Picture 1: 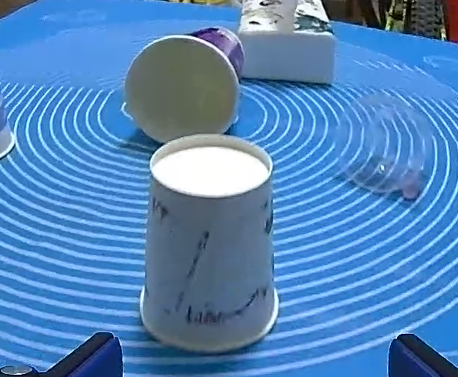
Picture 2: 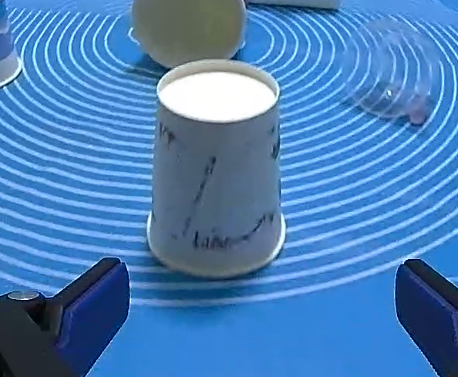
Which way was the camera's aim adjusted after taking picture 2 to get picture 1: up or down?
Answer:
Up.
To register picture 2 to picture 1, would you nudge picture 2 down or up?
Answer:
Down.
